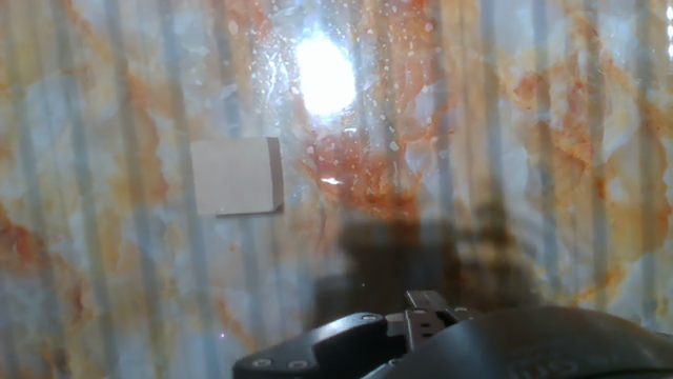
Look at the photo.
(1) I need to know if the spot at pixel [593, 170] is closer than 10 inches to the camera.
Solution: No.
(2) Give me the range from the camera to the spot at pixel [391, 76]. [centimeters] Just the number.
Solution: 41.4
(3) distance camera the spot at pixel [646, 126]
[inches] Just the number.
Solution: 16.7
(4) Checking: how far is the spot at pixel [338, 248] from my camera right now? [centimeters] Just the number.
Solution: 42.9
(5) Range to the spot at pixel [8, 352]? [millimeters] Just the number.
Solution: 432
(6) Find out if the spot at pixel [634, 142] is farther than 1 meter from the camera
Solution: No.
